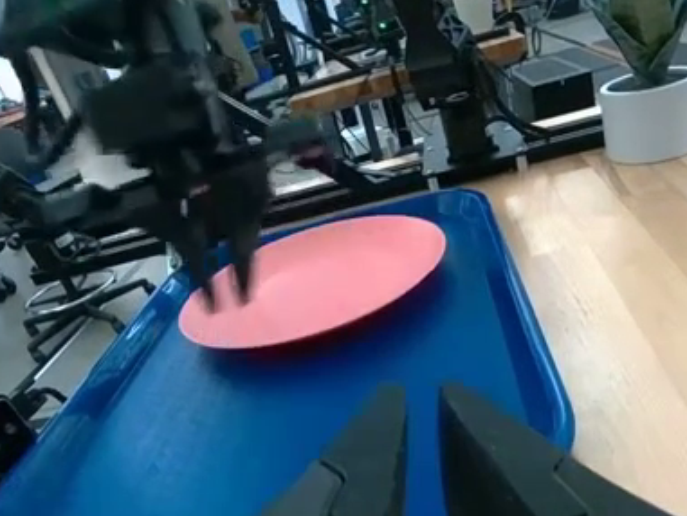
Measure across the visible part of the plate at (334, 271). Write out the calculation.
Physical span ≈ 25.3 cm
Opposite edges: (181, 326), (444, 238)
Span in pixels = sqrt((444 - 181)^2 + (326 - 238)^2) = 277 px
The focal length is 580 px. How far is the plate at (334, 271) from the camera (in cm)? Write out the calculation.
Distance from the camera = focal length * physical span / span in pixels = 580 * 25.3 / 277 = 53.0 cm
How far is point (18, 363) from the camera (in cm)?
299.3
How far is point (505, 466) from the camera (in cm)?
7.3
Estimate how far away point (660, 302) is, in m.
0.390
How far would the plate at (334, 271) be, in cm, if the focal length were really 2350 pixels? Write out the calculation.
Distance from the camera = focal length * physical span / span in pixels = 2350 * 25.3 / 277 = 214.6 cm
